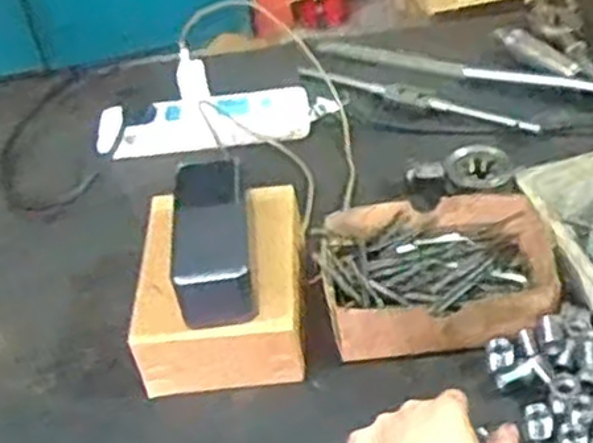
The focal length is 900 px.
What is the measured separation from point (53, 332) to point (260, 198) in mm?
201

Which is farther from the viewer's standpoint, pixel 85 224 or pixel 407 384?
pixel 85 224

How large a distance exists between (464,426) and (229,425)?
188mm

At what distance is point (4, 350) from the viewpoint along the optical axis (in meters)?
0.730

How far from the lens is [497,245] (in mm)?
735

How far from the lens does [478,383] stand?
631 mm

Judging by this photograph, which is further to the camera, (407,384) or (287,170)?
(287,170)

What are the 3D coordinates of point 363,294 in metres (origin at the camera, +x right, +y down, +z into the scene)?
(0.052, 0.057, 0.684)

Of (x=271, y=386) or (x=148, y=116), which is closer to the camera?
(x=271, y=386)

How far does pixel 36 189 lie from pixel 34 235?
3.14 inches

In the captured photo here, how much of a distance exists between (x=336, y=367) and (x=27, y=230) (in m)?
0.359

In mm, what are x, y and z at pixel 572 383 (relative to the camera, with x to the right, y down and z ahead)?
(193, 113, 606)

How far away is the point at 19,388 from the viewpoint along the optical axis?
0.686 metres

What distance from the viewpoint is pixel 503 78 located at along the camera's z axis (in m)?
0.934

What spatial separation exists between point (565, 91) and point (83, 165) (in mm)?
492

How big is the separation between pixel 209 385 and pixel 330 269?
0.422 ft

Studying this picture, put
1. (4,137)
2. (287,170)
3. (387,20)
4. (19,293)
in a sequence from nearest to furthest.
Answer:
(19,293) → (287,170) → (4,137) → (387,20)

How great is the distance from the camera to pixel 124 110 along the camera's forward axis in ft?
3.034

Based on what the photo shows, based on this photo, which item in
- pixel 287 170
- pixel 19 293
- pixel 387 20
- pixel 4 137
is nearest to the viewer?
pixel 19 293

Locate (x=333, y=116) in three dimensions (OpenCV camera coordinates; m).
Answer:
(0.039, -0.105, 0.926)

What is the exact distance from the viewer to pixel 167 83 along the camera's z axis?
94.1 cm

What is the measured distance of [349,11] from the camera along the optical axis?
2.546 m

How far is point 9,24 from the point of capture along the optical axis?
7.848 ft
